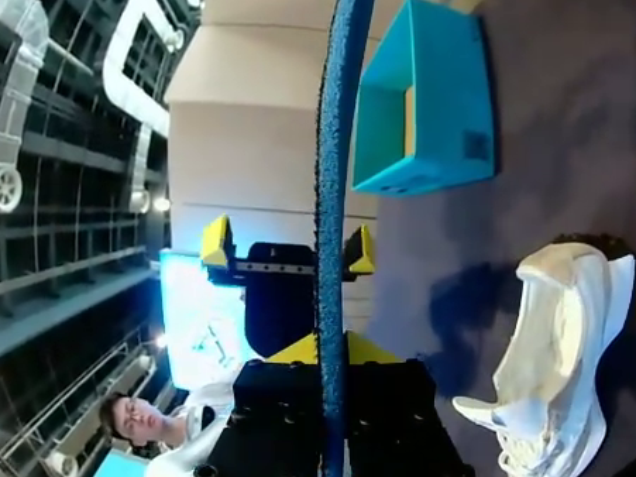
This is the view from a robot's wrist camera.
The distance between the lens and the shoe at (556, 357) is 0.7 ft.
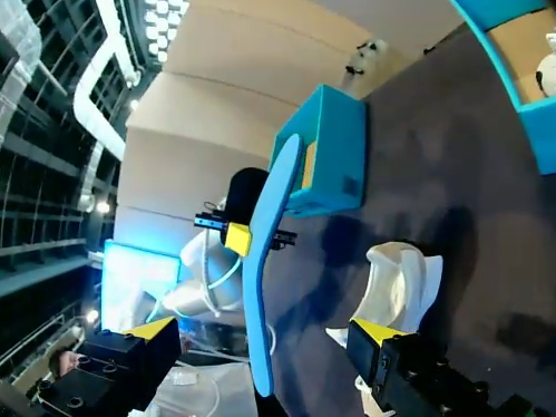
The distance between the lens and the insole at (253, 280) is 0.6 ft.
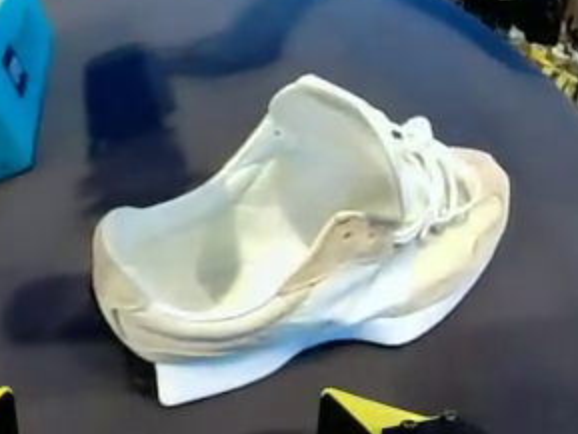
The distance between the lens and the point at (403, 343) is 0.8 ft.
